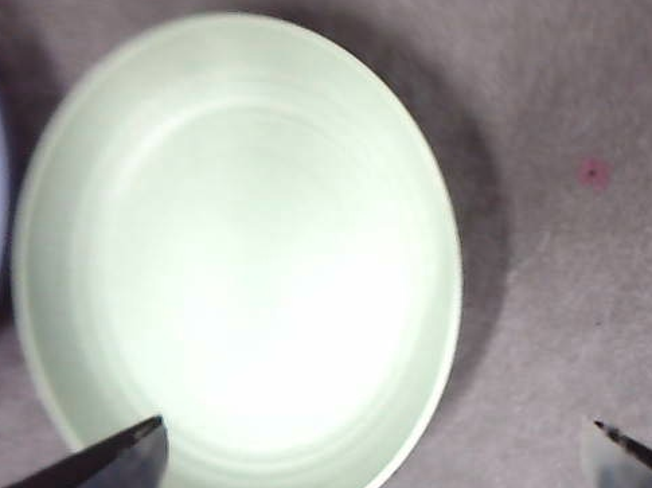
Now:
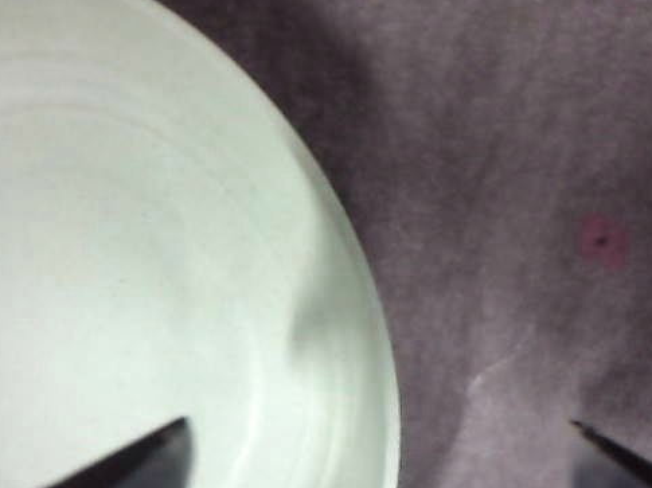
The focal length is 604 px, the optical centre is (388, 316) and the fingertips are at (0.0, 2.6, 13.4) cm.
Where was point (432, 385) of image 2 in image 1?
[483, 280]
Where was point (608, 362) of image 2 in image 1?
[599, 252]
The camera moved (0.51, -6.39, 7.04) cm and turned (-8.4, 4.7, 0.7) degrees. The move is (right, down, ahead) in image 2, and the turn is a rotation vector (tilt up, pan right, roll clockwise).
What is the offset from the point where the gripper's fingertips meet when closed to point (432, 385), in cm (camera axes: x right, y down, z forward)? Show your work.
Same point in image 1: (483, 280)
Lens distortion: small
With the camera's turn undone = (483, 280) rotated by (8.4, -4.7, -0.7) degrees = (433, 190)
Shift in y = 190 − 385 = -195 px
Pixels from centre = 190 − 316 = -126 px
Depth = (focal length × move down − pixels from centre × move ahead) / shift = (604 × (-6.39) − (-126) × 7.04) / (-195) = (-3859.56 − (-887.04)) / (-195) = -2972.52 / (-195) = 15.2 cm
Right of the camera = (x − centre x) × depth / focal length = (432 − 388) × 15.2 / 604 = 1.1 cm
Down from the camera = (y − centre y) × depth / focal length = (385 − 316) × 15.2 / 604 = 1.7 cm
Offset = (right, down, depth) − fingertips = (1.1, 1.7, 15.2) − (0.0, 2.6, 13.4) = (1.1, -0.9, 1.8) cm
Is that point where the fingertips would close? no
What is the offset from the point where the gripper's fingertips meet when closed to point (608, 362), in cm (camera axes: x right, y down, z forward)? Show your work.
Same point in image 1: (599, 252)
Lens distortion: small
With the camera's turn undone = (599, 252) rotated by (8.4, -4.7, -0.7) degrees = (548, 161)
Shift in y = 161 − 362 = -201 px
Pixels from centre = 161 − 316 = -155 px
Depth = (focal length × move down − pixels from centre × move ahead) / shift = (604 × (-6.39) − (-155) × 7.04) / (-201) = (-3859.56 − (-1091.2)) / (-201) = -2768.36 / (-201) = 13.8 cm
Right of the camera = (x − centre x) × depth / focal length = (608 − 388) × 13.8 / 604 = 5.0 cm
Down from the camera = (y − centre y) × depth / focal length = (362 − 316) × 13.8 / 604 = 1.1 cm
Offset = (right, down, depth) − fingertips = (5.0, 1.1, 13.8) − (0.0, 2.6, 13.4) = (5.0, -1.5, 0.4) cm
Is that point where the fingertips would close? maybe
